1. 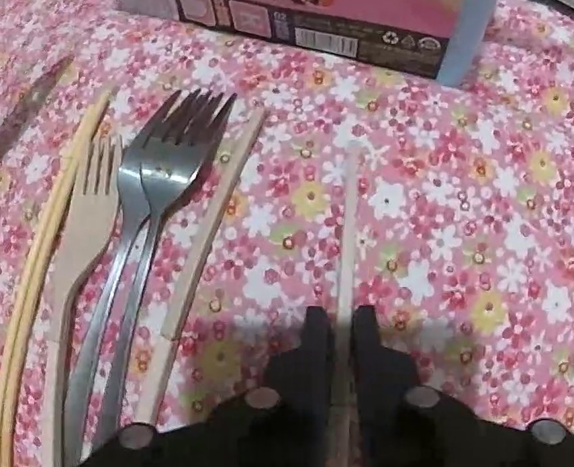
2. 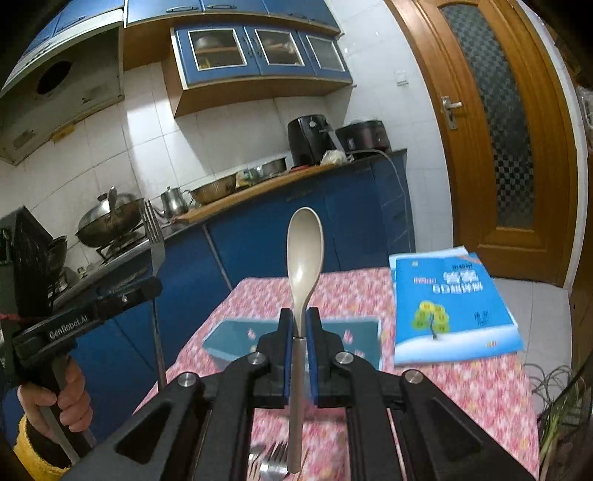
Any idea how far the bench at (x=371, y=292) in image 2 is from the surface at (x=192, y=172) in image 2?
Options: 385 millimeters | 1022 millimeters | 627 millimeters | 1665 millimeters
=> 1022 millimeters
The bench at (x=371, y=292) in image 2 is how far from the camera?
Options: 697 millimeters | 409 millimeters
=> 409 millimeters
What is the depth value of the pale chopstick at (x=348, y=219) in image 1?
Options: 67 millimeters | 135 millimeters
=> 135 millimeters
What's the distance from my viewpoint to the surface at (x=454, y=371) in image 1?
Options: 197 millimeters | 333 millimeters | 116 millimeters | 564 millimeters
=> 116 millimeters
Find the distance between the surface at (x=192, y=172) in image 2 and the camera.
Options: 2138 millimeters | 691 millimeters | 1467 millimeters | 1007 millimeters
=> 1007 millimeters
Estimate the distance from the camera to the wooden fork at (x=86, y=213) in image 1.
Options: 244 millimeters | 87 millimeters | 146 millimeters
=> 146 millimeters
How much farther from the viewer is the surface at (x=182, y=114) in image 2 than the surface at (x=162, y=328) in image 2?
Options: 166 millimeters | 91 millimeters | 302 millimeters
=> 302 millimeters
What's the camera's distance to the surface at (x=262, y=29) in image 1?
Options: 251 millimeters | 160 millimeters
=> 160 millimeters
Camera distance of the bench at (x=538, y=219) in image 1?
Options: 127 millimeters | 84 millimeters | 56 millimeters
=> 127 millimeters
